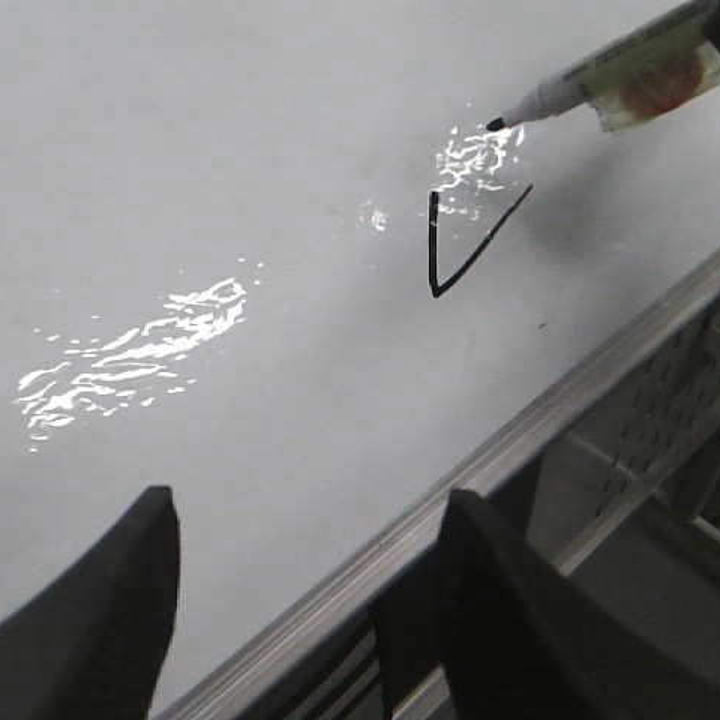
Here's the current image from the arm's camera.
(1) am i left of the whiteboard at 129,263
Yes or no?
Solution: No
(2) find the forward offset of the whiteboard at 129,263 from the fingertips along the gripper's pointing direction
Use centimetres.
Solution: 16.1
